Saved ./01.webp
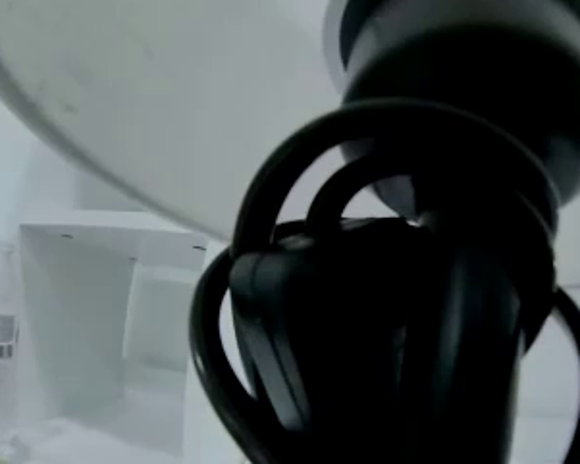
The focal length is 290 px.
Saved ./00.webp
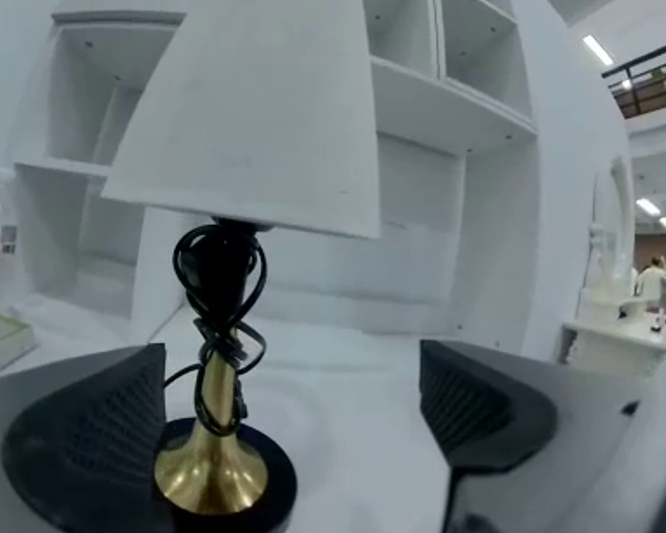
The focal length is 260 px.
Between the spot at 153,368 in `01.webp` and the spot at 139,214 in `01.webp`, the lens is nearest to the spot at 139,214 in `01.webp`.
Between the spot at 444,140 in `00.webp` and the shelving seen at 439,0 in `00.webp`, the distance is 13.1 in.
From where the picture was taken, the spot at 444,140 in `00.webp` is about 24.1 in away.
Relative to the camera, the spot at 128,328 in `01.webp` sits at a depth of 19.1 in.
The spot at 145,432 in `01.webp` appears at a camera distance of 13.0 in.
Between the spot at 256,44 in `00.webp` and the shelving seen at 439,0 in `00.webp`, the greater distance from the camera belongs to the shelving seen at 439,0 in `00.webp`.
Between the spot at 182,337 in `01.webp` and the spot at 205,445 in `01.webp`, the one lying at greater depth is the spot at 182,337 in `01.webp`.
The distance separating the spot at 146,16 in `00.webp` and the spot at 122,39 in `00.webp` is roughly 2.7 in.
